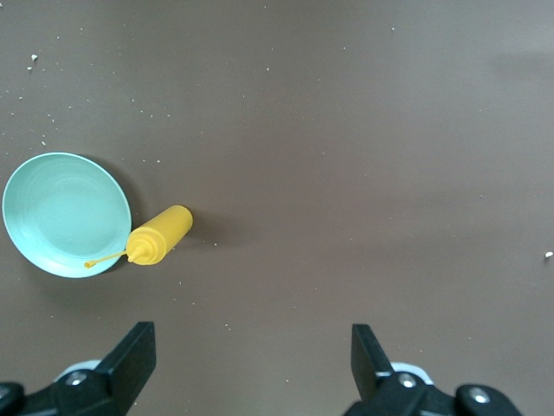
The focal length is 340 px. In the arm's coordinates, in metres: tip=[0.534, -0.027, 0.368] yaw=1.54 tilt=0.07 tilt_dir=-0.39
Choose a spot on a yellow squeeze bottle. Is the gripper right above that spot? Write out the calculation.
Yellow squeeze bottle: at (151, 242)
Going straight down, the gripper lands at: (276, 204)
Offset right in the picture ≈ -0.143 m
Offset up in the picture ≈ -0.018 m
Picture right, in the arm's axes = (cos(yaw), sin(yaw)) = (cos(1.54), sin(1.54)) = (0.031, 1.000)
Picture up, in the arm's axes = (-sin(yaw), cos(yaw)) = (-1.000, 0.031)
Move = offset right × picture right + offset up × picture up = -0.143 × (0.031, 1.000) + (-0.018) × (-1.000, 0.031) = (0.014, -0.144) m
New position = tip + move = (0.534, -0.027) + (0.014, -0.144) = (0.548, -0.171) m
Distance to move = √(0.014² + (-0.144)²) = 0.145 m
Lined up (within 0.02 m)? 0.145 ≥ 0.02, so no
